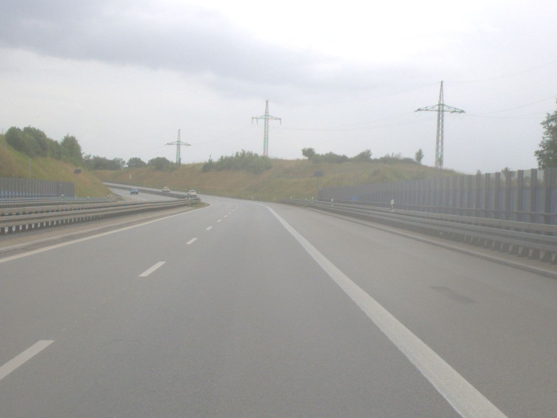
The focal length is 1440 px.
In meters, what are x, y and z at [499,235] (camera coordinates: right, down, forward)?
(5.84, 0.69, 38.10)

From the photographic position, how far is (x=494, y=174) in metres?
49.5

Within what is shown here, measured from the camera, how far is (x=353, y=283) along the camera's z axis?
2475cm

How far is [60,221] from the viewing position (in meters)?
52.8

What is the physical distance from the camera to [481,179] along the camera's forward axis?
51.4m

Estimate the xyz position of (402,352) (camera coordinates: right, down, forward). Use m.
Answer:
(1.19, 1.38, 13.95)

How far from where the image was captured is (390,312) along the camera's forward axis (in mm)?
18797

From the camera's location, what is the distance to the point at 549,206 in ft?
129

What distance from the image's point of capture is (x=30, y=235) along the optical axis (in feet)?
139

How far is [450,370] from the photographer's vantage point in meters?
12.6

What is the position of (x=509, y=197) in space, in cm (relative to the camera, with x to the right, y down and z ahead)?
(726, -36, 4542)

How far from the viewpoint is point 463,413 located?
10112 mm

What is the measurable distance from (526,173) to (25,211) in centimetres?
1543
